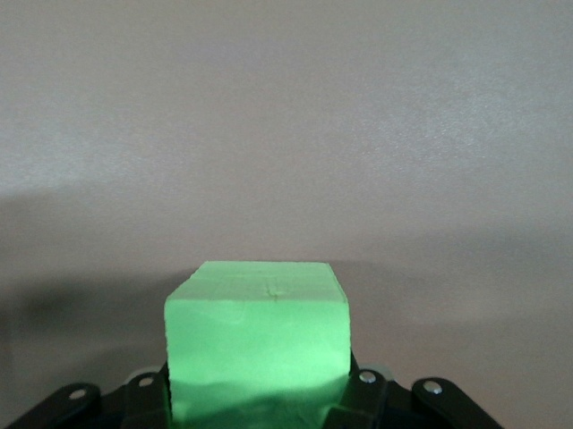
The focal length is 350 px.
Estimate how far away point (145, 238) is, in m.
0.197
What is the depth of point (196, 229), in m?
0.197
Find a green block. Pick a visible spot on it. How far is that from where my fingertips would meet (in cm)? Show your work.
Where the fingertips would meet: pixel (265, 341), depth ≈ 16.4 cm
Green block: pixel (257, 331), depth ≈ 10.4 cm
Ahead = object depth − fingertip depth = 10.4 − 16.4 = -6.0 cm
Right of the fingertips ≈ 0.2 cm
Down from the fingertips ≈ -2.5 cm
Total distance = √(ahead² + right² + down²) = √((-6.0)² + 0.2² + (-2.5)²) = 6.5 cm
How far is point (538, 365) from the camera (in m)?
0.203
